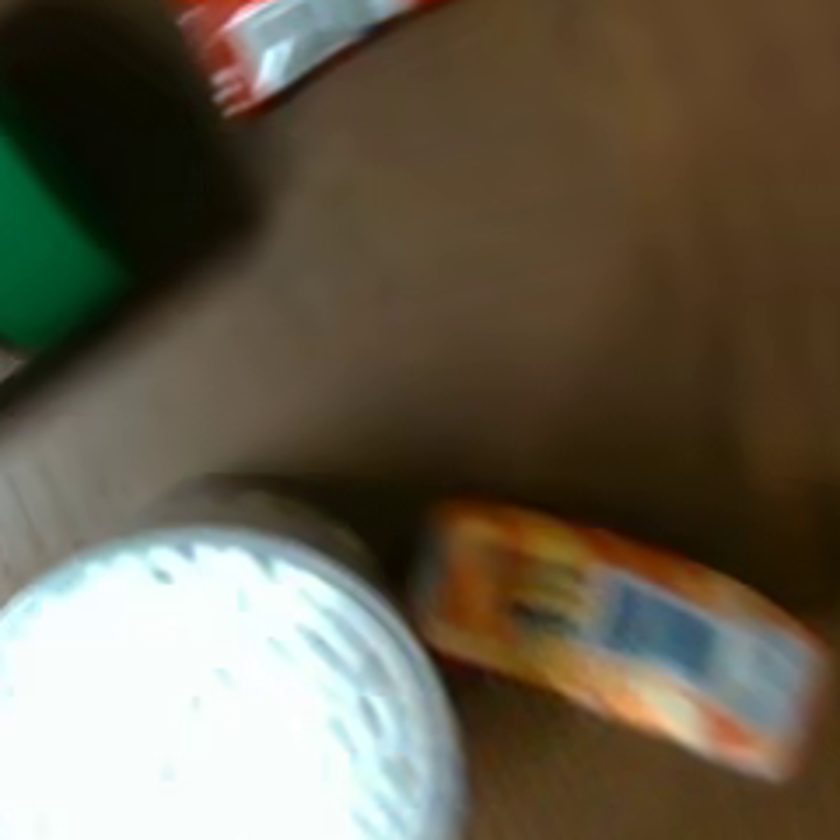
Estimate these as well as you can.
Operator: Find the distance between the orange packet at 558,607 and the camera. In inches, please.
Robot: Approximately 8.1 in
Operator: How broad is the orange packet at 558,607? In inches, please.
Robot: Approximately 1.2 in
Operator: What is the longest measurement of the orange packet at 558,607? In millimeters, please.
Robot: Approximately 79 mm
